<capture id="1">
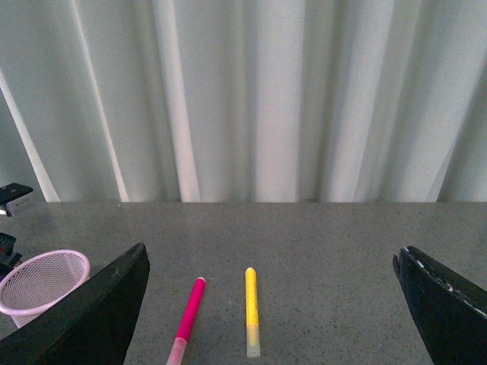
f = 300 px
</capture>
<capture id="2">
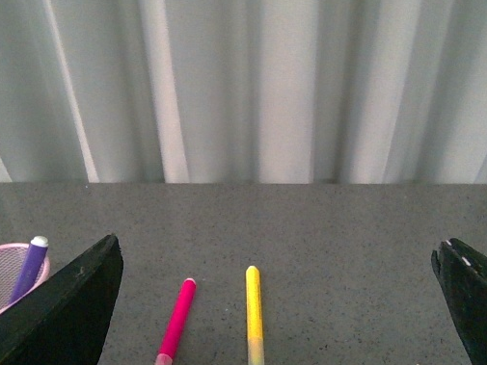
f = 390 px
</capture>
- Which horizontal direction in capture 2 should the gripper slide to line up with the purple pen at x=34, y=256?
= left
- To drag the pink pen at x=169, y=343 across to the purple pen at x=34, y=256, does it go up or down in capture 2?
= up
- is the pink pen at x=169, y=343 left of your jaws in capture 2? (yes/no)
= yes
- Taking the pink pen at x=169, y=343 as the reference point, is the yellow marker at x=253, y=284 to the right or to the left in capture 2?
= right
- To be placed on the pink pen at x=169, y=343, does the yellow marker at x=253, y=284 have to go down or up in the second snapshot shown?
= down
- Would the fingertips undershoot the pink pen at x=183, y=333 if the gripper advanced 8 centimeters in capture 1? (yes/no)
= yes
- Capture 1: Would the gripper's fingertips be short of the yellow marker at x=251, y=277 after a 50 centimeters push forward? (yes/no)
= no
